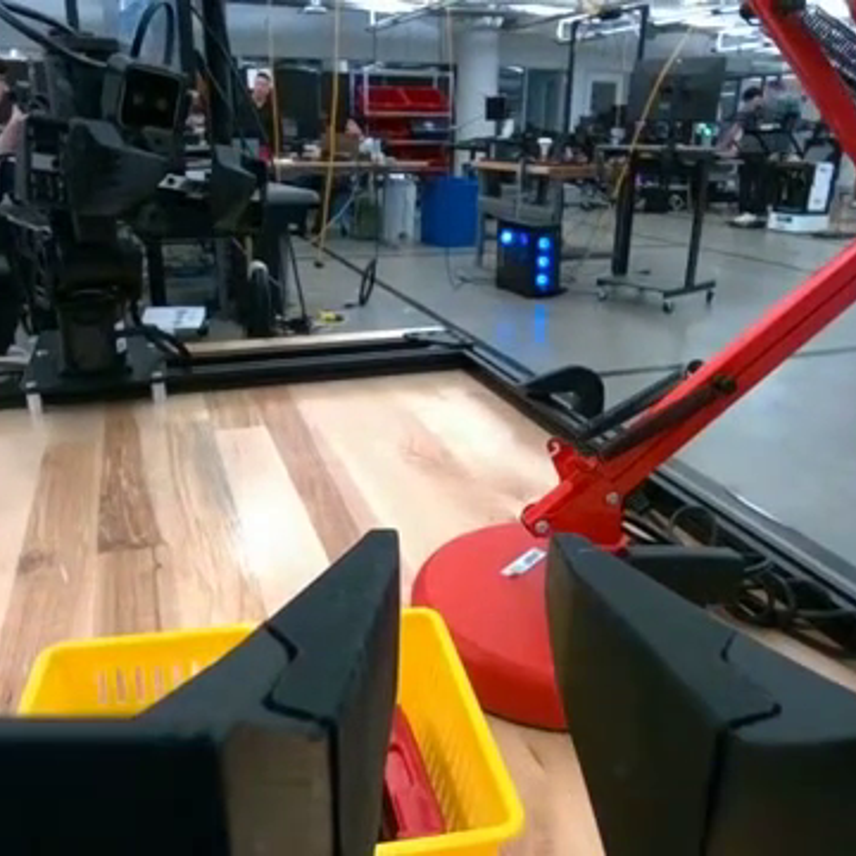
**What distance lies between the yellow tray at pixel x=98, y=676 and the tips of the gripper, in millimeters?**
234 mm.

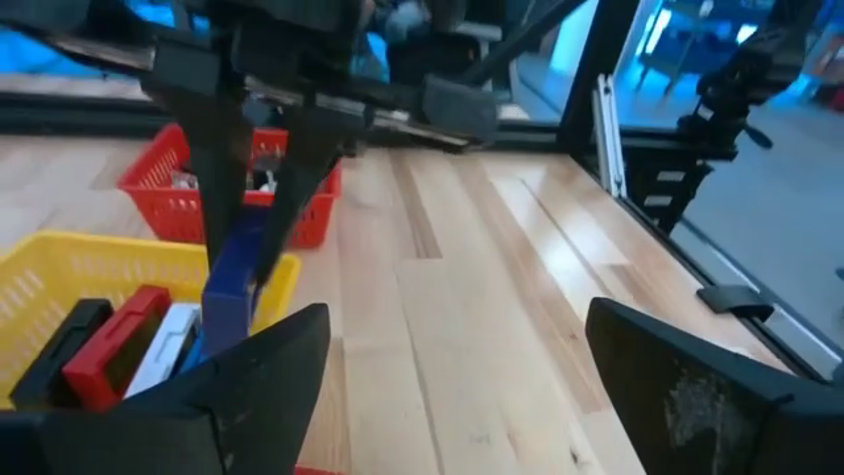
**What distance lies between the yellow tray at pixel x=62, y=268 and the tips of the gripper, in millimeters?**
252 mm.

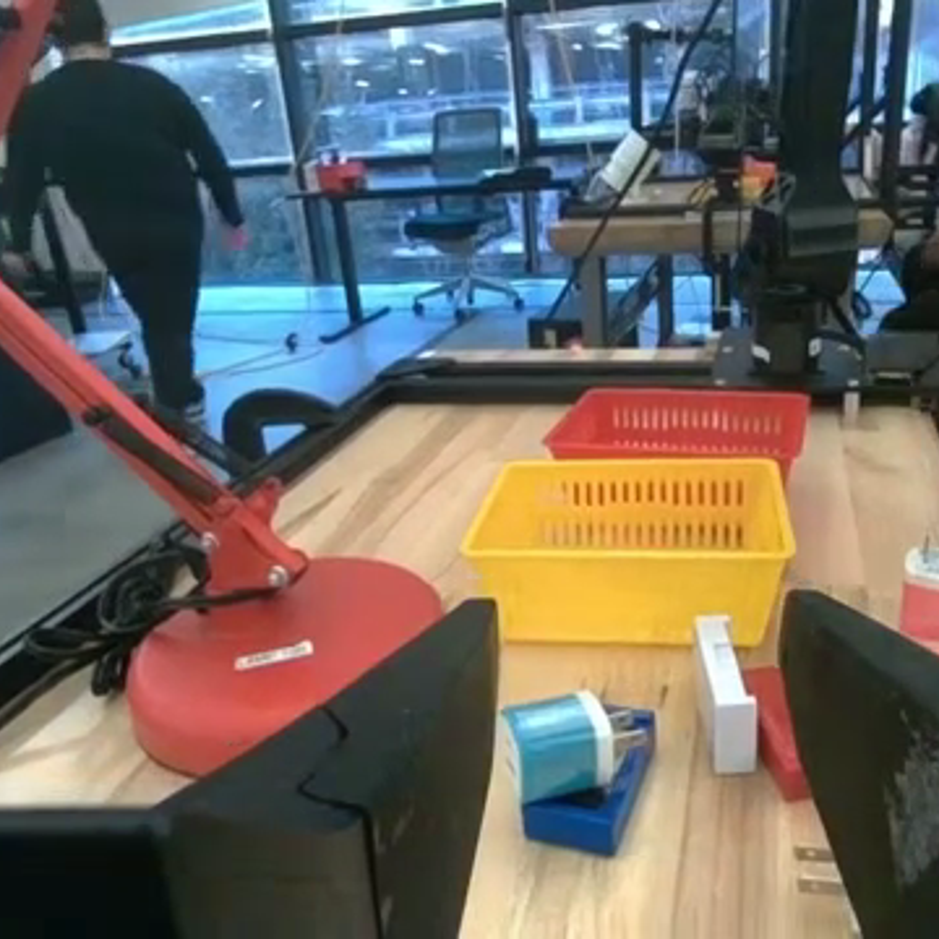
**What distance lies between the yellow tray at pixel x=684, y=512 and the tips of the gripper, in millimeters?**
366 mm.

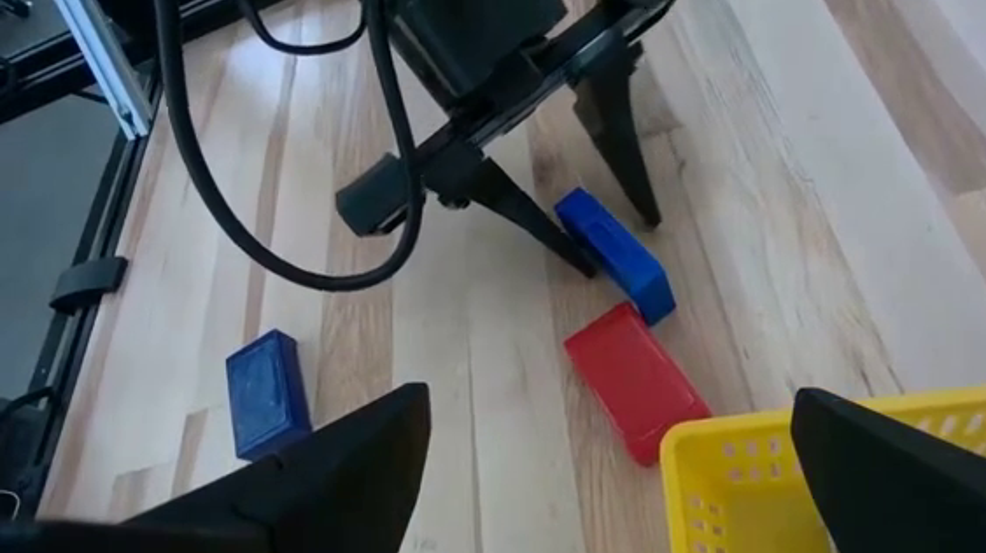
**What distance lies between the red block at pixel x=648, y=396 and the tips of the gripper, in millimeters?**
120 mm.

